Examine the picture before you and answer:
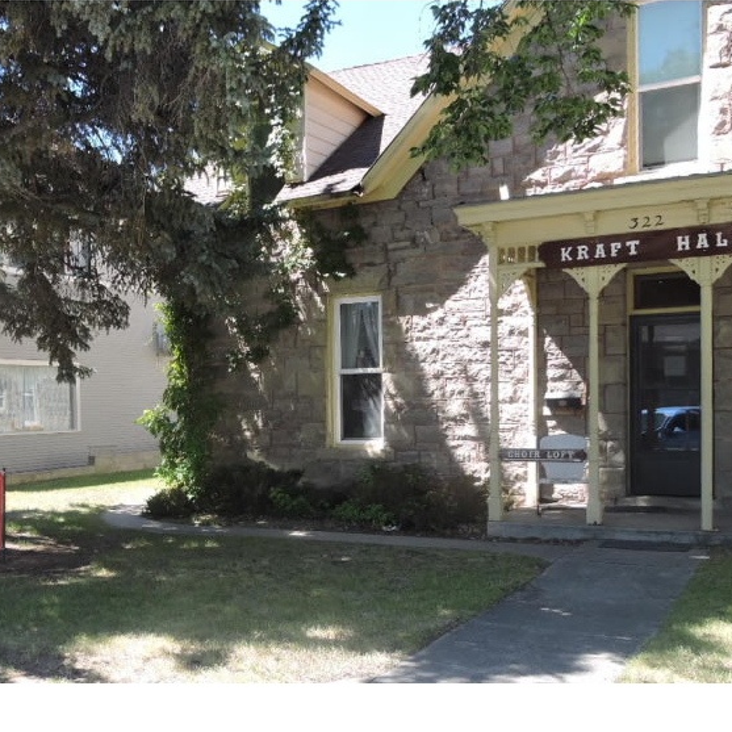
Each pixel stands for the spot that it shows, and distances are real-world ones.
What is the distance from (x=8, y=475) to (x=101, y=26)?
13048 millimetres

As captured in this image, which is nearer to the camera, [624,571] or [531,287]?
[624,571]

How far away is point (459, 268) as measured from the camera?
11.1m

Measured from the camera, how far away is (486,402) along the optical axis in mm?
10937

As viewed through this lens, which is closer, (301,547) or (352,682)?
(352,682)

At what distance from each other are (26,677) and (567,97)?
267 inches

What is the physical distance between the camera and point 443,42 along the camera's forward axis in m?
8.32

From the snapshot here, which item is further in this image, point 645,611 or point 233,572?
point 233,572

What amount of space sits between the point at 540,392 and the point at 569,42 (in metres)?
4.37

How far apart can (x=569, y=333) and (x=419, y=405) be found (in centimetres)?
208

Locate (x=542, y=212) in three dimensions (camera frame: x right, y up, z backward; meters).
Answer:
(1.88, 1.65, -9.46)

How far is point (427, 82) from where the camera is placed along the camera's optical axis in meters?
8.17

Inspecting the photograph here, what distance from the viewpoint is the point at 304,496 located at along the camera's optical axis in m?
11.9

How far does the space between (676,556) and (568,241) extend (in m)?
3.36

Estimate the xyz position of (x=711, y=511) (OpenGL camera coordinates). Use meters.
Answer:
(3.43, -1.44, -8.92)

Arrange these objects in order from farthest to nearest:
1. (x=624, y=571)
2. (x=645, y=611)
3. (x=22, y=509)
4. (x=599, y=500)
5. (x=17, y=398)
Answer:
(x=17, y=398) > (x=22, y=509) > (x=599, y=500) > (x=624, y=571) > (x=645, y=611)

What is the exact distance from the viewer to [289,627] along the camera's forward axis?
623 centimetres

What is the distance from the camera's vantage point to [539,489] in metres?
10.8

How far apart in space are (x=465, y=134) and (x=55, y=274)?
5.62 m

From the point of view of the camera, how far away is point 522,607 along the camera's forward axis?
22.4ft

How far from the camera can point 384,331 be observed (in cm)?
1165

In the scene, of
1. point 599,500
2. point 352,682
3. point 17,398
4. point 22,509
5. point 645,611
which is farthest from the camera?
point 17,398

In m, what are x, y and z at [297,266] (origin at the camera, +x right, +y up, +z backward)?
(-0.94, 1.38, -12.18)
